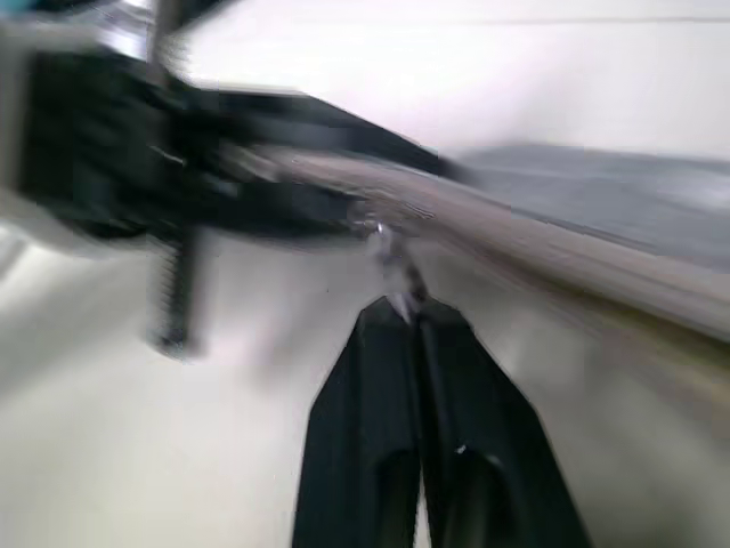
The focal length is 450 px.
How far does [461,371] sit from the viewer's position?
67 mm

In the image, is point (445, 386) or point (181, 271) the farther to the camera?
point (181, 271)

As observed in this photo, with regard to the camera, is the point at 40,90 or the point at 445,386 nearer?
the point at 445,386

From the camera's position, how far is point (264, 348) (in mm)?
152

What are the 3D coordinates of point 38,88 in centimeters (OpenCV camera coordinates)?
(-7.0, -4.0, 9.7)

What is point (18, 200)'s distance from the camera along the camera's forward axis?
0.345 feet

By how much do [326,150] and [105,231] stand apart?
0.216 ft

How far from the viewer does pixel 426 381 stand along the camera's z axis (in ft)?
0.223

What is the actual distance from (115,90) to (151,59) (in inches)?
0.45

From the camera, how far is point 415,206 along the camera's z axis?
0.268 ft

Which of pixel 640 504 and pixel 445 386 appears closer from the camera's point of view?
pixel 445 386

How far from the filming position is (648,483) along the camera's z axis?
0.093m

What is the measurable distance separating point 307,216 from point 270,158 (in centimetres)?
1.6

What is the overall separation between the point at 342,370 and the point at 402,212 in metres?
0.032

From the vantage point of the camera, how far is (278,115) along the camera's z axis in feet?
0.327

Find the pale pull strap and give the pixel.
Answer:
(390, 264)

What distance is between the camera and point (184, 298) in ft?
0.406

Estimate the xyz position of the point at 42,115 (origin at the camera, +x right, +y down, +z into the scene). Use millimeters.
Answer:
(-70, -35, 98)
